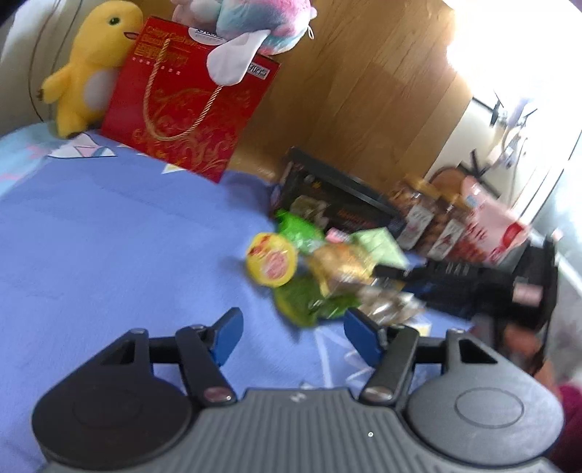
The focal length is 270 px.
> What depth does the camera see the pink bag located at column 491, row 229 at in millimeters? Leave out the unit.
553
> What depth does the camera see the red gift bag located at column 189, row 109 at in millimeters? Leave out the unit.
297
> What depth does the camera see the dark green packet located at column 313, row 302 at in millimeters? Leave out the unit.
242
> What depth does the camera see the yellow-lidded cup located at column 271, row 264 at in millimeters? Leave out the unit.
239
